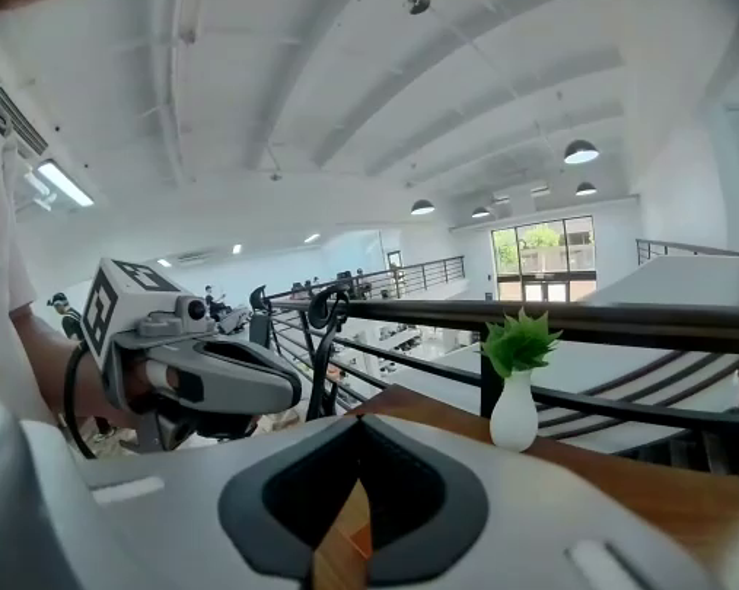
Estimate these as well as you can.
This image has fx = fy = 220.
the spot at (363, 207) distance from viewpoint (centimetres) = 535.6
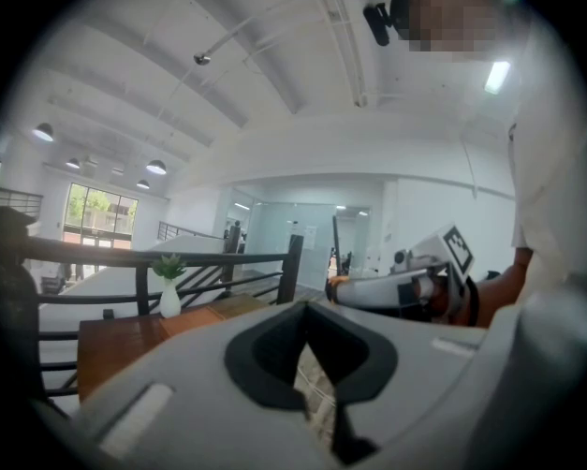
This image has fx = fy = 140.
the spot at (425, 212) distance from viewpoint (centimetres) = 126.0
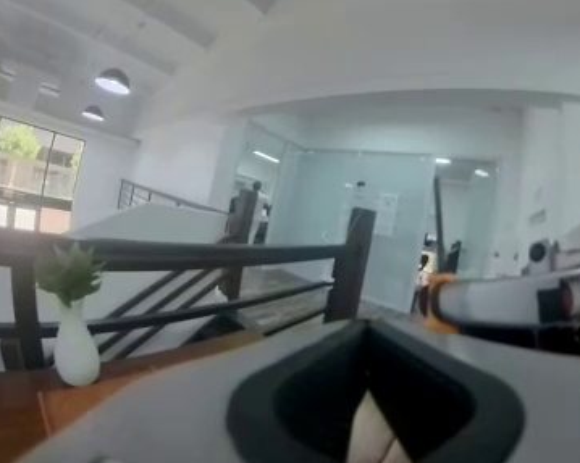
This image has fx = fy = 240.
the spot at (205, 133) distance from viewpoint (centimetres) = 373.9
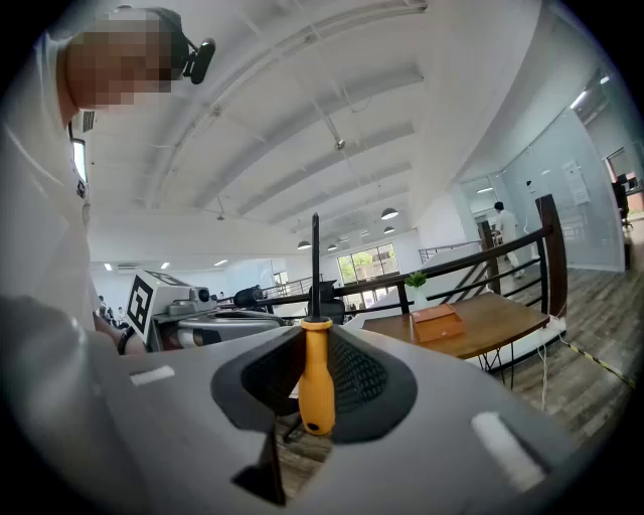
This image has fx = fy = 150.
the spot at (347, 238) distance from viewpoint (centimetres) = 678.5
